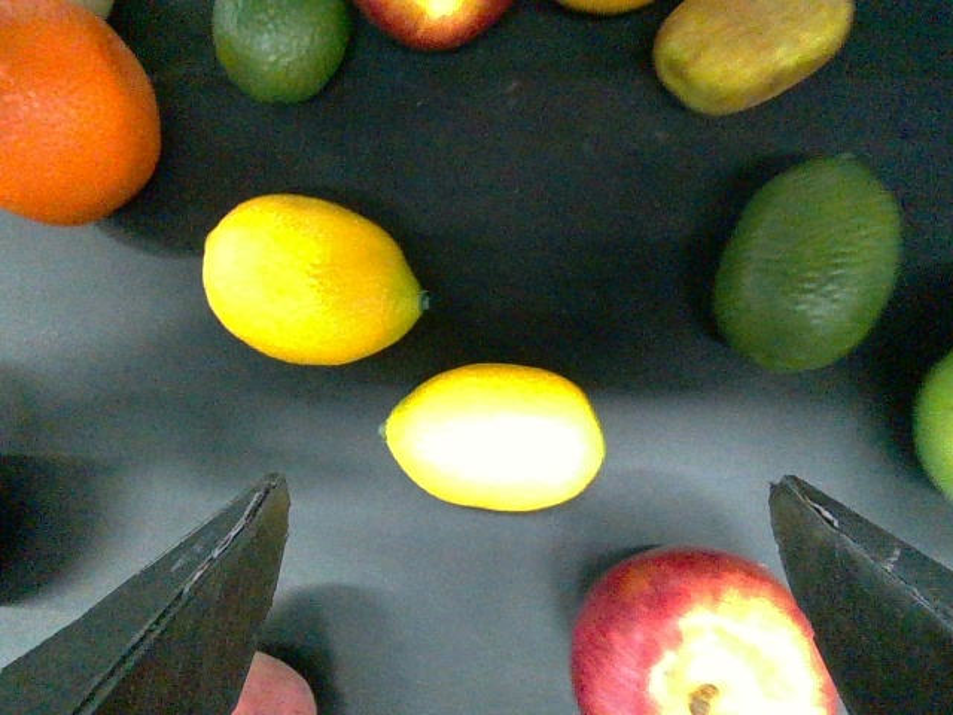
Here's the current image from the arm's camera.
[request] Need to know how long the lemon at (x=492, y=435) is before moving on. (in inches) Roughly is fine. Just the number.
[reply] 3
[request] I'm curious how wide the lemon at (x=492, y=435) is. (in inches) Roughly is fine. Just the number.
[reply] 2
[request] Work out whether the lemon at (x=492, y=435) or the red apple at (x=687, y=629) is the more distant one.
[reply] lemon
